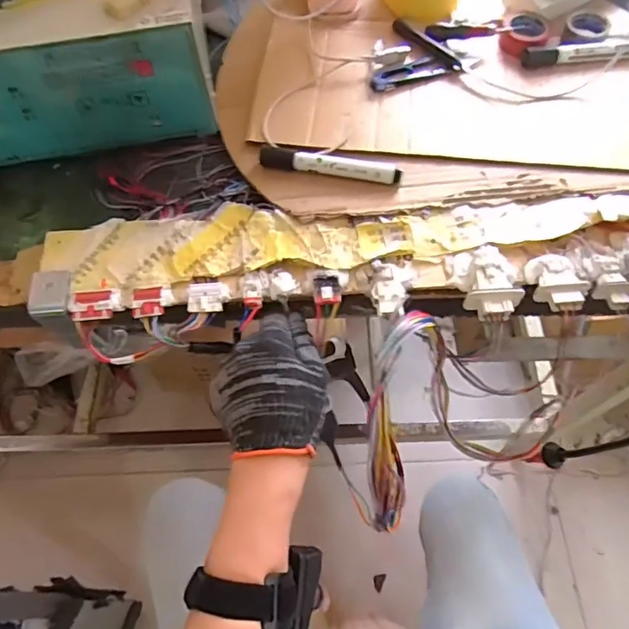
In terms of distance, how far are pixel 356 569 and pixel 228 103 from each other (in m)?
0.90

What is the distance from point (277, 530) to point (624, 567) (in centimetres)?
100.6

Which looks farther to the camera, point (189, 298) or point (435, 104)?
point (435, 104)

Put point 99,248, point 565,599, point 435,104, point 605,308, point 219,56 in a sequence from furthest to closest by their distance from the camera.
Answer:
1. point 565,599
2. point 219,56
3. point 435,104
4. point 99,248
5. point 605,308

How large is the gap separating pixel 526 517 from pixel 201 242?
94.9cm

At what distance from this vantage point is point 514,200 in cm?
46.6

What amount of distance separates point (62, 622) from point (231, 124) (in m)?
0.71

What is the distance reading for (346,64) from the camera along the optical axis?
0.55 m

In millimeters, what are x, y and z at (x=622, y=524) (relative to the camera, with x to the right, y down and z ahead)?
(639, 435, 1079)

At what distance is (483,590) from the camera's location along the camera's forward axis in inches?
23.29

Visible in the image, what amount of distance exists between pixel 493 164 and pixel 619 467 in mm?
928

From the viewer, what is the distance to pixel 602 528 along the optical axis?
107.5 centimetres

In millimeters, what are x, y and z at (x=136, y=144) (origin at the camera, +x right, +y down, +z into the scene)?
(-184, -175, 537)

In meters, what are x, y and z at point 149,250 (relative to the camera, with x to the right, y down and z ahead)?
(-0.144, -0.056, 0.456)

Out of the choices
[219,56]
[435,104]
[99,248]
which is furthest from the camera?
[219,56]

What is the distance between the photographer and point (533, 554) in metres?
1.05

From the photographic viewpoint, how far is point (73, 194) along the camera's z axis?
0.51 metres

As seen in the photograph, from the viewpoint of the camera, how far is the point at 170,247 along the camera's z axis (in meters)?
0.46

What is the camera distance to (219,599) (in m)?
0.34

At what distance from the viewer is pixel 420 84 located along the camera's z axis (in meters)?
0.54

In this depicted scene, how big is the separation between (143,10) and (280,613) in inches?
18.57

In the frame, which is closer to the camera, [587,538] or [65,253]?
[65,253]

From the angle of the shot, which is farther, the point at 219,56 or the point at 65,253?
the point at 219,56
